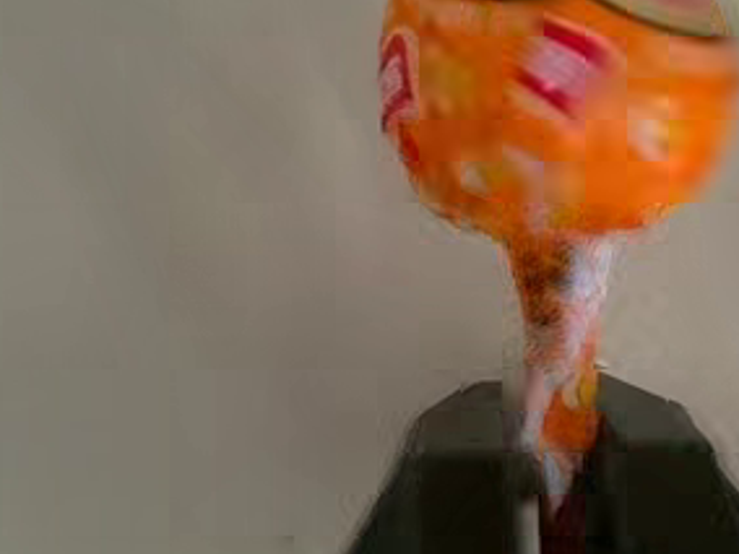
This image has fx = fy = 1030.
I want to know how far the orange lollipop located at (560, 92) is from the camera.
2.8in.
the depth at the point at (602, 193)?
2.9in.
Is it the point at (526, 206) or the point at (334, 261) that's closer to the camera?
The point at (526, 206).
In this picture, how far from the camera is the point at (284, 144)?
4.7in.
The point at (599, 490) is how far from the camera?
3.0in.
